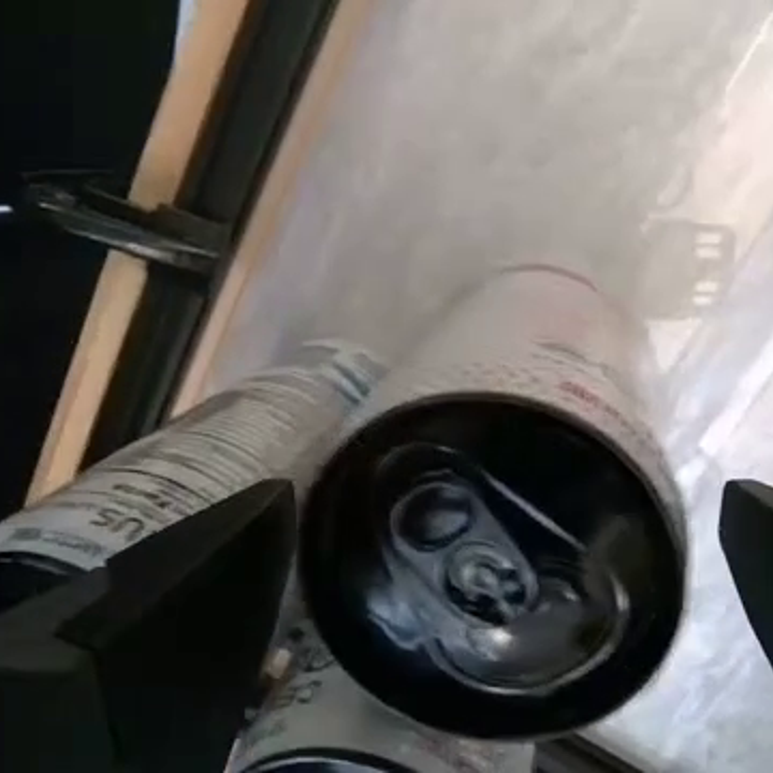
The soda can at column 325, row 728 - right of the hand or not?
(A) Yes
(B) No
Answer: B
